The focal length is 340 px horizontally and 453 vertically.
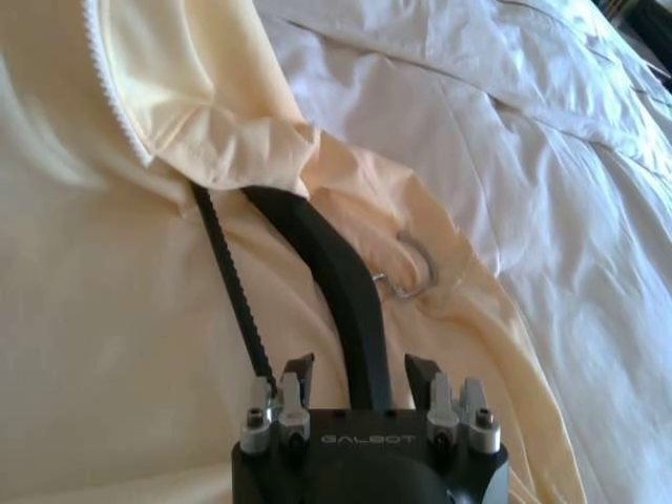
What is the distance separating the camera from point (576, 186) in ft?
1.79

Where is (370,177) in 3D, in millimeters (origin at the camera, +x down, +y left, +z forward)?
(-58, -28, 328)

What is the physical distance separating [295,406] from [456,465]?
62 millimetres

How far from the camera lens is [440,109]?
1.531 ft

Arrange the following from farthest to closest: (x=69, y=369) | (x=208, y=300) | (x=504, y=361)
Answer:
(x=504, y=361)
(x=208, y=300)
(x=69, y=369)

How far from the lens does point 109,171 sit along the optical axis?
230 millimetres

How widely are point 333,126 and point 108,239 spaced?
24.3 centimetres

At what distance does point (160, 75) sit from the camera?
8.44 inches

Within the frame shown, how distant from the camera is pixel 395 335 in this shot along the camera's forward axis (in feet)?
0.97

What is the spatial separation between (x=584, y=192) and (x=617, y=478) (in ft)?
1.17

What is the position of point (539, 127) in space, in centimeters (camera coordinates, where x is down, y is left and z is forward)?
(-16.7, -33.6, 57.7)

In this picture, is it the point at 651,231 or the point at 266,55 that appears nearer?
the point at 266,55

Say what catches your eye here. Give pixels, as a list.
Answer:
- clothes hanger [338,274]

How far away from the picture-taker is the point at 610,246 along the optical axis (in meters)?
0.51

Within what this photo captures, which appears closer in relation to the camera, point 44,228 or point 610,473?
point 44,228

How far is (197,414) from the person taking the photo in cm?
20.2

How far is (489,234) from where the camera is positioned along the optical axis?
398mm

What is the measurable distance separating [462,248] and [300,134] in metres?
0.20
